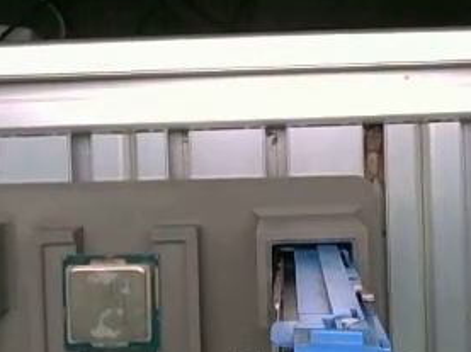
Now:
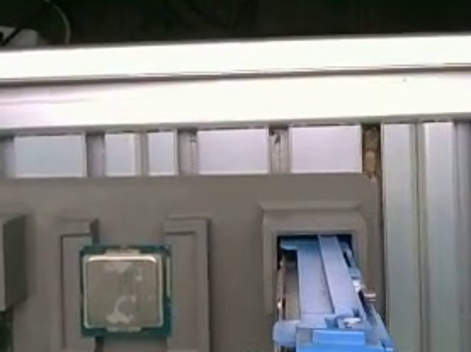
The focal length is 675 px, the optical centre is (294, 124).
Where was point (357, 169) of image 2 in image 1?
[358, 172]
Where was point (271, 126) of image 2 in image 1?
[267, 126]
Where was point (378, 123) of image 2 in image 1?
[381, 123]
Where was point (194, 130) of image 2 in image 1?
[186, 130]
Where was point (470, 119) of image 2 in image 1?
out of view
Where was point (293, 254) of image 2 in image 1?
[290, 265]
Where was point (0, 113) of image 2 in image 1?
out of view
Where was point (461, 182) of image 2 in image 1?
[469, 186]
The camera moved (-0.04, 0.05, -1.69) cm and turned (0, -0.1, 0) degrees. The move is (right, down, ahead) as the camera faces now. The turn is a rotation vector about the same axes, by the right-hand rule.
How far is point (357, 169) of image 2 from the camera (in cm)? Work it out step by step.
Match in image 1: (358, 172)
Lens distortion: small
Without the rotation = (358, 172) rotated by (0, 0.1, 0) degrees = (359, 172)
Shift in y = 172 - 169 = 3 px, too small to triangulate
Depth by eye ≈ 29.3 cm
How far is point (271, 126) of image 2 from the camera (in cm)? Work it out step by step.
Match in image 1: (267, 126)
Lens distortion: small
Without the rotation = (267, 126) rotated by (0, 0.1, 0) degrees = (268, 126)
Shift in x = 268 - 271 = -3 px, too small to triangulate
Depth by eye ≈ 29.2 cm
